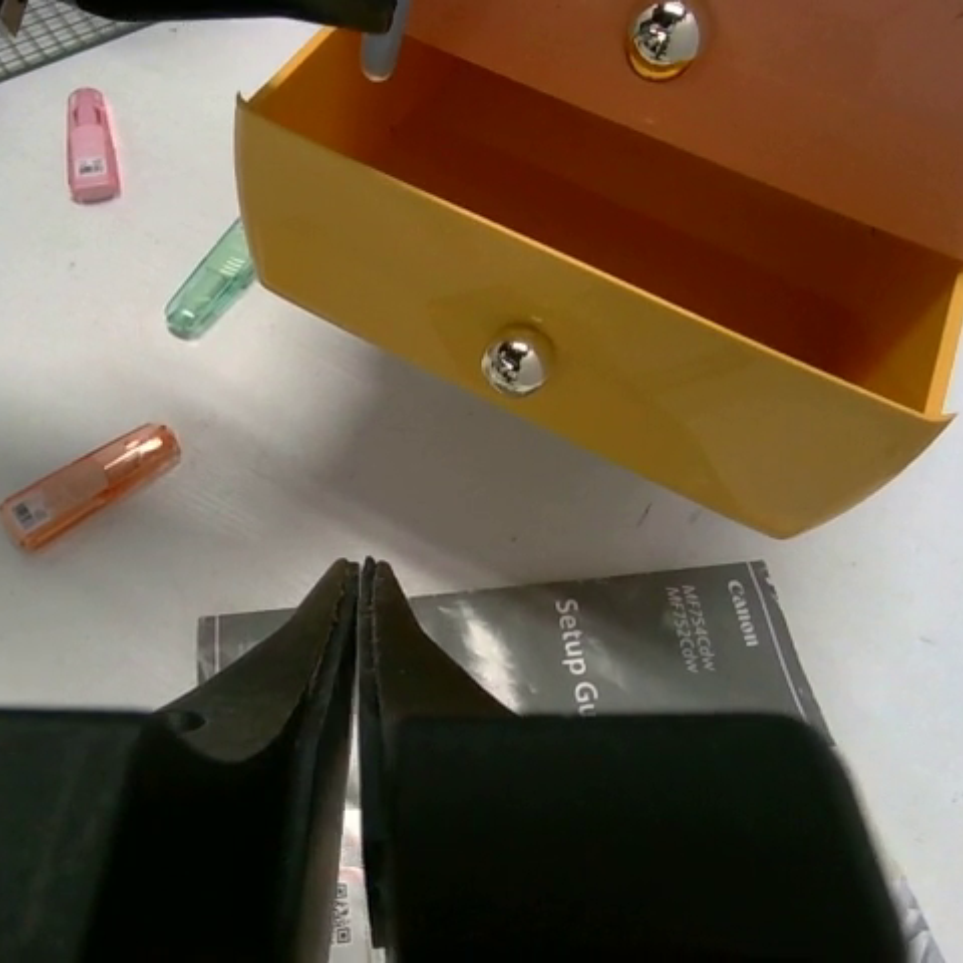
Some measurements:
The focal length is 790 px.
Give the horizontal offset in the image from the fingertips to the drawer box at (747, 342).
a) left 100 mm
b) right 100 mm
b
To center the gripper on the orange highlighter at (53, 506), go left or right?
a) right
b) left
b
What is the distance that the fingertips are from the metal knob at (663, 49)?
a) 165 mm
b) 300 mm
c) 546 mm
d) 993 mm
a
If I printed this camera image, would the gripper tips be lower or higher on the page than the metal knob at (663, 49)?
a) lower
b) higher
a
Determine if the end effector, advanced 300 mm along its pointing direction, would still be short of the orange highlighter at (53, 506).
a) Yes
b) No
b
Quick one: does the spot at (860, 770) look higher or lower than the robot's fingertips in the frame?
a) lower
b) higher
a
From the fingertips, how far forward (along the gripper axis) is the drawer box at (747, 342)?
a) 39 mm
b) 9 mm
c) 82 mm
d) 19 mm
c
